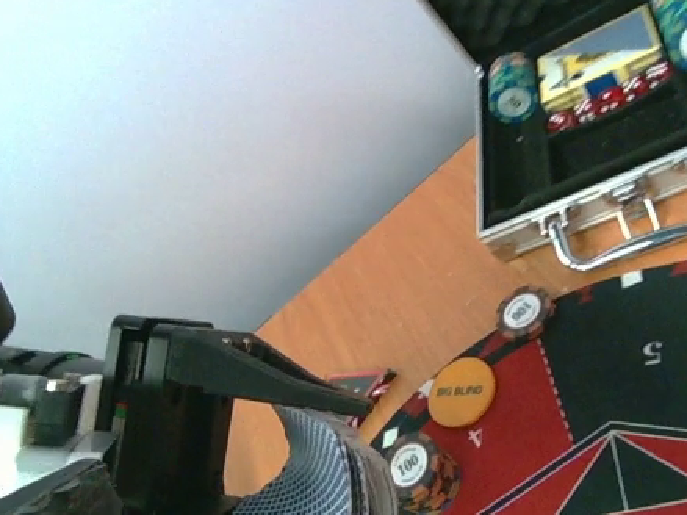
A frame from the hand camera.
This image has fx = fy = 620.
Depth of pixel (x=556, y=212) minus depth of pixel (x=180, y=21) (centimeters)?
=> -13.4 cm
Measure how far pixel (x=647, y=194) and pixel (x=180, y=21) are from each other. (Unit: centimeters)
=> 38.8 cm
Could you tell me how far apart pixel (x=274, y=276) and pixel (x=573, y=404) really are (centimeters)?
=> 39.7 cm
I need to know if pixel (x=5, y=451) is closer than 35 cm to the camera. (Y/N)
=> Y
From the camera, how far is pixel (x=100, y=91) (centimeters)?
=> 53.6 cm
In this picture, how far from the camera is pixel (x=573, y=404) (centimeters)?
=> 33.1 cm
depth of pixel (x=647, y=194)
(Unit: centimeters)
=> 36.7 cm
